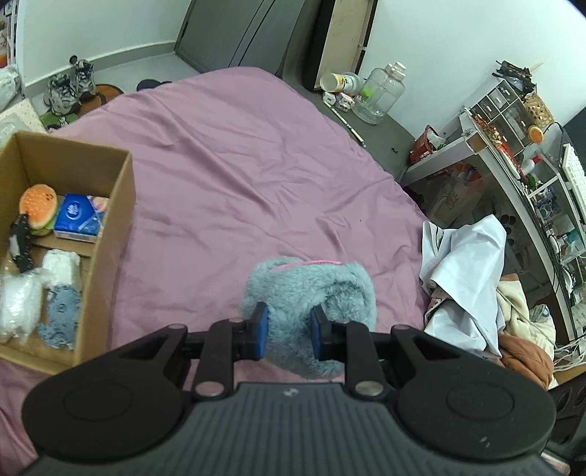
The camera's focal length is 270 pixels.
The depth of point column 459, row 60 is 646 mm.
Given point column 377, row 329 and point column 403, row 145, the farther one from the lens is point column 403, row 145.
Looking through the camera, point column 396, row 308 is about 379 mm away.
